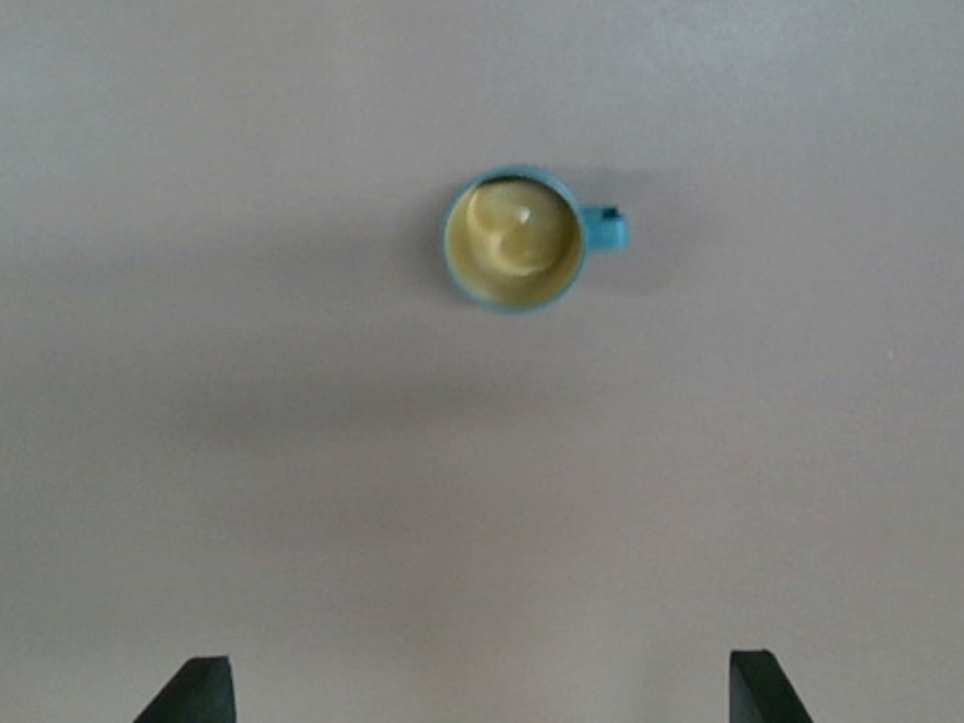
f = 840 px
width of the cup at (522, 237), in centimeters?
9.5cm
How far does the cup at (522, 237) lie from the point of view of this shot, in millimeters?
565mm
